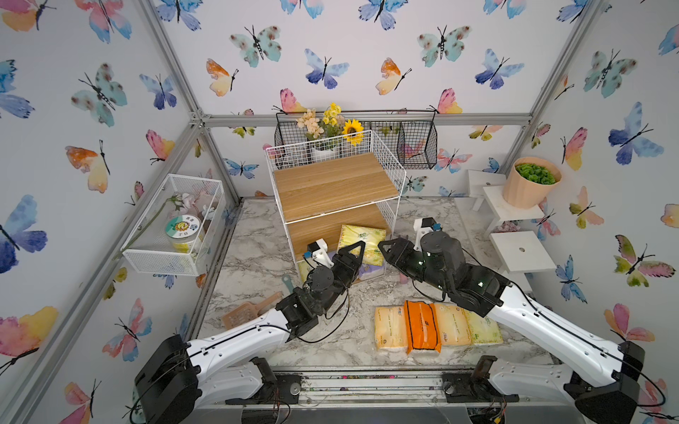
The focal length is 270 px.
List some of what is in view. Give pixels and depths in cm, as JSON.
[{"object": "pink pot with green plant", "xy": [529, 182], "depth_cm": 79.0}, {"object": "artificial pink rose stem", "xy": [202, 204], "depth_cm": 80.0}, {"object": "round green-lidded jar", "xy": [182, 230], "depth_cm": 65.9}, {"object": "artificial flower bouquet in pot", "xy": [325, 130], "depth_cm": 86.7}, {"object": "aluminium base rail", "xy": [424, 390], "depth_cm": 75.9}]
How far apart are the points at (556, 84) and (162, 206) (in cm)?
123.2
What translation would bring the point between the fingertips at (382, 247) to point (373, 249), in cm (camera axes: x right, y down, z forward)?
-2.2, 0.4, -0.2
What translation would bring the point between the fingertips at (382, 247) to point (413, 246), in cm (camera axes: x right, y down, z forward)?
6.1, -1.0, -8.6
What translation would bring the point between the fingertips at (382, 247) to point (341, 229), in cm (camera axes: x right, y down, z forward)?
-10.7, -4.6, 3.8
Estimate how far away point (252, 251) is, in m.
1.056
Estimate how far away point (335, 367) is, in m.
0.807
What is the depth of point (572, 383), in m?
0.472
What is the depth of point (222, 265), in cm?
101.9
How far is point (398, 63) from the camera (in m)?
0.837
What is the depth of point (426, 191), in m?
1.243
